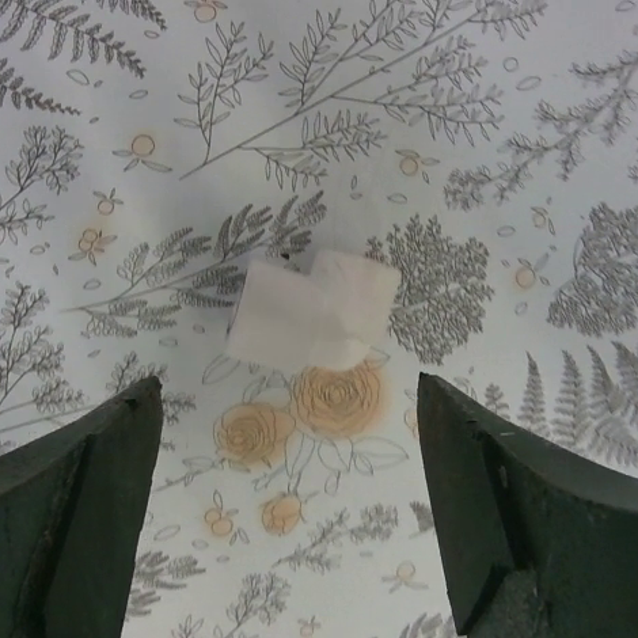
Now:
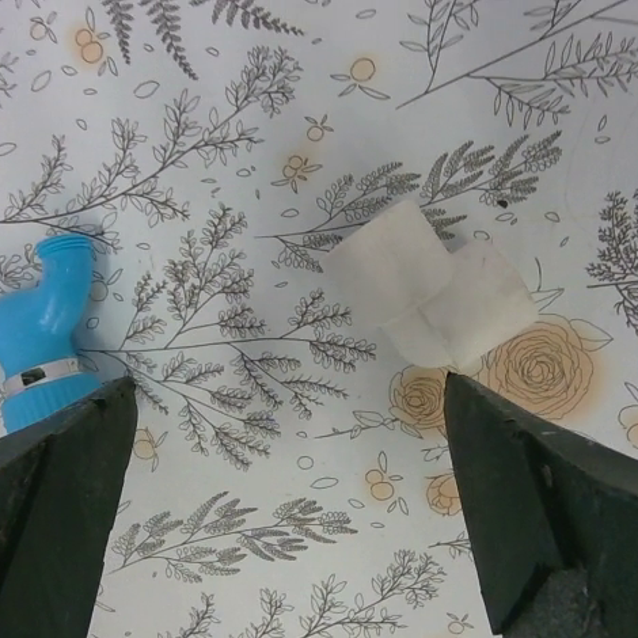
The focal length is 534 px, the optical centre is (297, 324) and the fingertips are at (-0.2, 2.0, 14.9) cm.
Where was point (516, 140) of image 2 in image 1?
[288, 200]
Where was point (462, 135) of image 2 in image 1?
[242, 199]
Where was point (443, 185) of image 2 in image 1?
[232, 244]
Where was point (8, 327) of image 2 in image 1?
out of view
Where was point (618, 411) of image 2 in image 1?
[403, 415]
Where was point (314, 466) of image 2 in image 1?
[154, 519]
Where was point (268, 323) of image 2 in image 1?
[86, 393]
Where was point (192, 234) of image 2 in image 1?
out of view
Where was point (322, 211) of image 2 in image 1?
[123, 279]
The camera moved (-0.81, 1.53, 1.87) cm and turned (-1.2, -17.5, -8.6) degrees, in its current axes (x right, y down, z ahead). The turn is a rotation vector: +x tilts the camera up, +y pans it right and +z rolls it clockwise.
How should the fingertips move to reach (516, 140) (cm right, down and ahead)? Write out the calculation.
Match in image 1: (288, 200)
Lens distortion: small
With the camera's turn undone = (288, 200) rotated by (1.2, 17.5, 8.6) degrees = (476, 195)
Shift in y = 195 - 140 = 55 px
Pixels from centre = 195 - 324 = -129 px
Depth = (focal length * move down - pixels from centre * move ahead) / shift = (534 * 1.53 - (-129) * 1.87) / 55 = (817.02 - (-241.23)) / 55 = 1058.25 / 55 = 19.2 cm
Right of the camera = (x - centre x) * depth / focal length = (516 - 297) * 19.2 / 534 = 7.9 cm
Down from the camera = (y - centre y) * depth / focal length = (140 - 324) * 19.2 / 534 = -6.6 cm
Offset = (right, down, depth) - fingertips = (7.9, -6.6, 19.2) - (-0.2, 2.0, 14.9) = (8.1, -8.6, 4.3) cm
Between the fingers? no
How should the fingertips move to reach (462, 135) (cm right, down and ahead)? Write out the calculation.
Match in image 1: (242, 199)
Lens distortion: small
With the camera's turn undone = (242, 199) rotated by (1.2, 17.5, 8.6) degrees = (427, 190)
Shift in y = 190 - 135 = 55 px
Pixels from centre = 190 - 324 = -134 px
Depth = (focal length * move down - pixels from centre * move ahead) / shift = (534 * 1.53 - (-134) * 1.87) / 55 = (817.02 - (-250.58)) / 55 = 1067.6 / 55 = 19.4 cm
Right of the camera = (x - centre x) * depth / focal length = (462 - 297) * 19.4 / 534 = 6.0 cm
Down from the camera = (y - centre y) * depth / focal length = (135 - 324) * 19.4 / 534 = -6.9 cm
Offset = (right, down, depth) - fingertips = (6.0, -6.9, 19.4) - (-0.2, 2.0, 14.9) = (6.2, -8.9, 4.5) cm
Between the fingers? no
